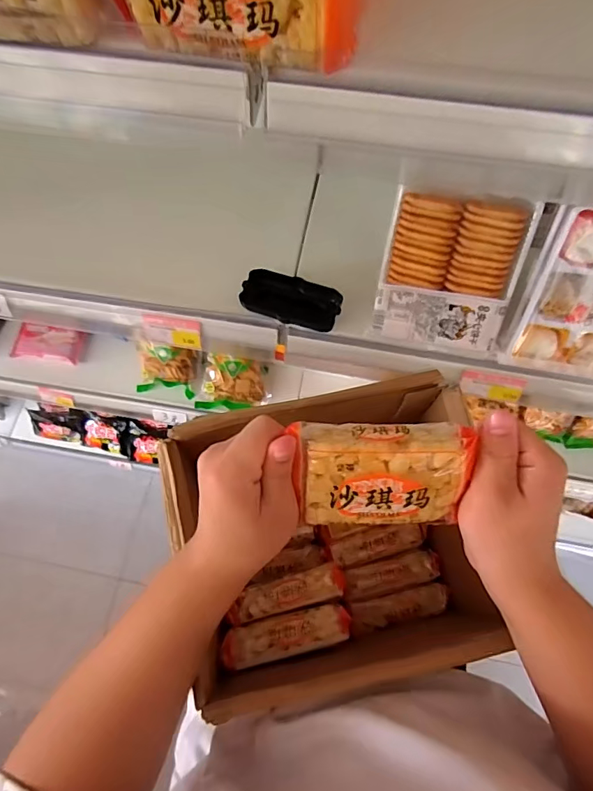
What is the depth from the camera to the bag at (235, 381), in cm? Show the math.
Edge pixels: (202, 382), (266, 382)
Physical size parallel to the image plane ≈ 12.5 cm
Size in the image = 266 − 202 = 64 px
Focal length ≈ 470 px
Depth = focal length × physical size / size in the image = 470 × 12.5 / 64 = 91.8 cm
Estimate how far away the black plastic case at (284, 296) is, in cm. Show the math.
Edge pixels: (241, 283), (339, 314)
Physical size parallel to the image plane ≈ 11.6 cm
Size in the image = √((339 − 241)² + (314 − 283)²) = 103 px
Depth = focal length × physical size / size in the image = 470 × 11.6 / 103 = 52.9 cm
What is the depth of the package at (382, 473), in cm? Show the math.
Edge pixels: (292, 471), (473, 471)
Physical size parallel to the image plane ≈ 12.4 cm
Size in the image = 473 − 292 = 181 px
Depth = focal length × physical size / size in the image = 470 × 12.4 / 181 = 32.2 cm
